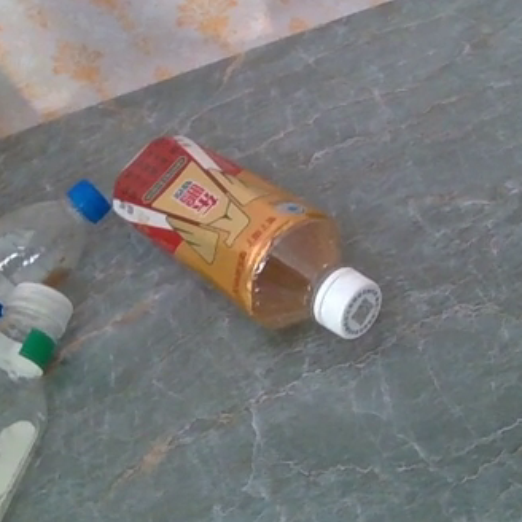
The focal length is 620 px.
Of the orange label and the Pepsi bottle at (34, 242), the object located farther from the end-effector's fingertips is the Pepsi bottle.
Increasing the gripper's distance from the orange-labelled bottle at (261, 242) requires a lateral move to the right.
